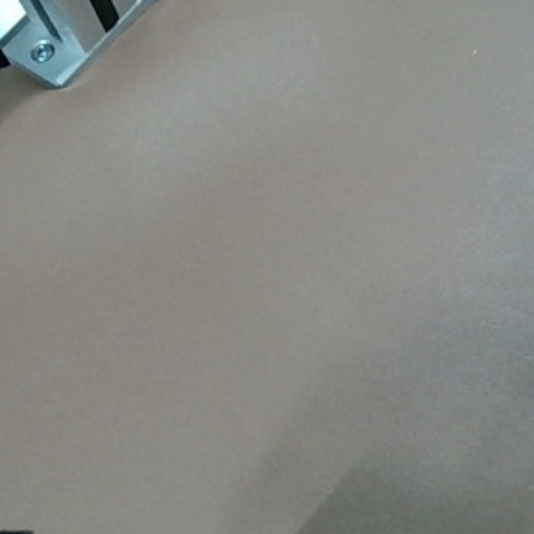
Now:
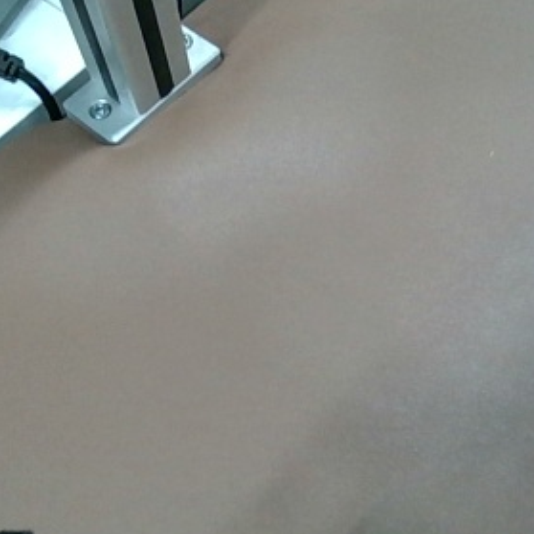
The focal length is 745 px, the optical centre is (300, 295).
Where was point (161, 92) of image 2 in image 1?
[105, 25]
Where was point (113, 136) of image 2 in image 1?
[58, 79]
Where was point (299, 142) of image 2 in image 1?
[260, 63]
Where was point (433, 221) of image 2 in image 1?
[412, 133]
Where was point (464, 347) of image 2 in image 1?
[454, 270]
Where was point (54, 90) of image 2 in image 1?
out of view
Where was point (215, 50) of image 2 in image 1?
out of view
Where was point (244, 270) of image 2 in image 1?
[207, 209]
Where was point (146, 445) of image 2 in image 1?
[114, 407]
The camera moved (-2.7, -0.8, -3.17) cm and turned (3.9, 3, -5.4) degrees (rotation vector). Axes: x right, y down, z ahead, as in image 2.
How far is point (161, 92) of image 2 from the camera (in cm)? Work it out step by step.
Match in image 1: (105, 25)
Lens distortion: small
Without the rotation = (105, 25) rotated by (-3.9, -3, 5.4) degrees = (92, 59)
Parallax in x = 92 − 161 = -69 px
Pixels from centre = 92 − 300 = -208 px
Depth = (focal length × move right − pixels from centre × move ahead) ÷ parallax = (745 × (-2.7) − (-208) × (-3.17)) ÷ (-69) = (-2011.5 − 659.36) ÷ (-69) = -2670.86 ÷ (-69) = 38.7 cm
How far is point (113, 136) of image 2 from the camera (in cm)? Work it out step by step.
Match in image 1: (58, 79)
Lens distortion: small
Without the rotation = (58, 79) rotated by (-3.9, -3, 5.4) degrees = (38, 106)
Parallax in x = 38 − 113 = -75 px
Pixels from centre = 38 − 300 = -262 px
Depth = (focal length × move right − pixels from centre × move ahead) ÷ parallax = (745 × (-2.7) − (-262) × (-3.17)) ÷ (-75) = (-2011.5 − 830.54) ÷ (-75) = -2842.04 ÷ (-75) = 37.9 cm
